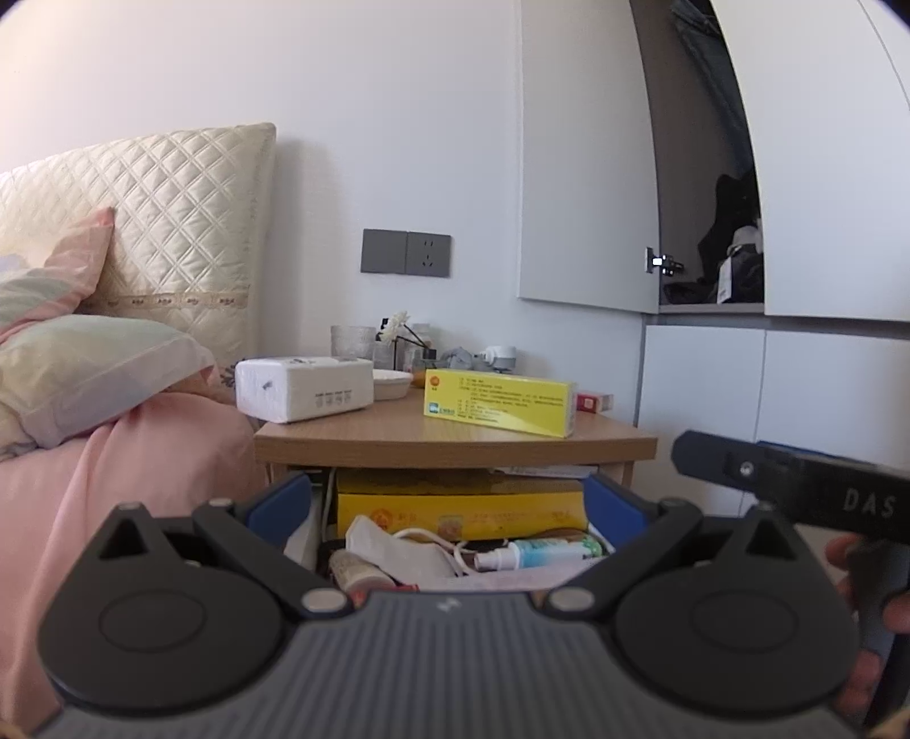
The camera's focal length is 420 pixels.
Query: What translation vector, in cm, points from the camera to the white tissue pack? Axes: x right, y up, z backward.
Result: (-16.0, -1.0, -37.8)
